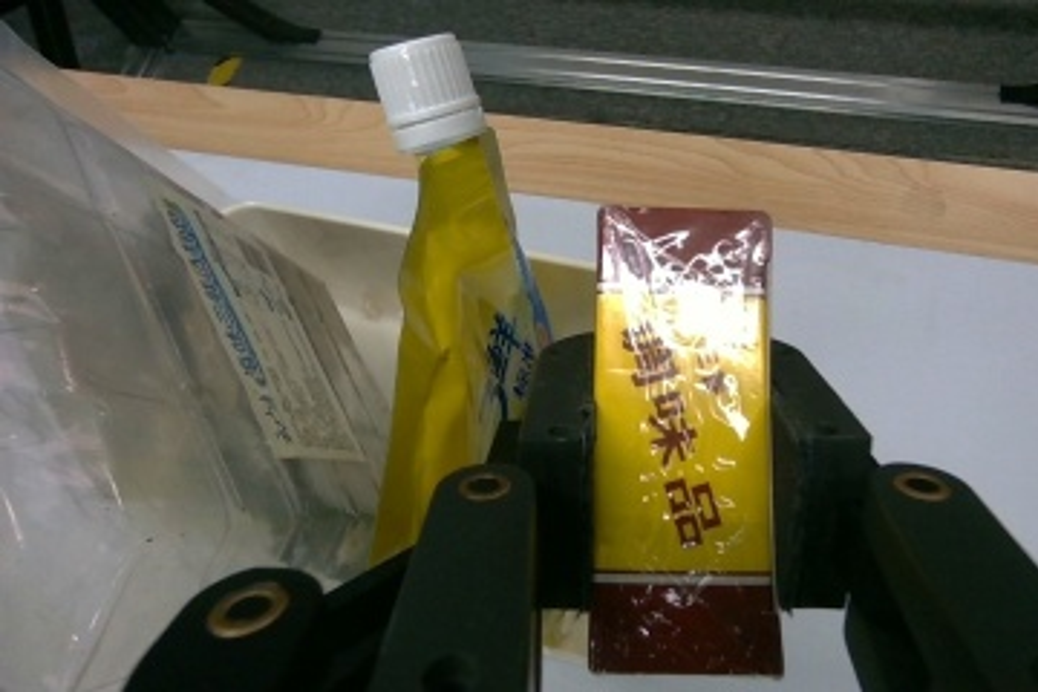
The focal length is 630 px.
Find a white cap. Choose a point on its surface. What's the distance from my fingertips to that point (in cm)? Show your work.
Where the fingertips would meet: pixel (659, 381), depth ≈ 11.2 cm
White cap: pixel (422, 79), depth ≈ 12.3 cm
Forward = object depth − fingertip depth = 12.3 − 11.2 = 1.1 cm
Right of the fingertips ≈ -4.6 cm
Down from the fingertips ≈ -5.9 cm
Distance = √(forward² + right² + down²) = √(1.1² + (-4.6)² + (-5.9)²) = 7.6 cm
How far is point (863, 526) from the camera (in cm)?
7.2
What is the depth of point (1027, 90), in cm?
105.2
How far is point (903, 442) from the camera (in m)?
0.30
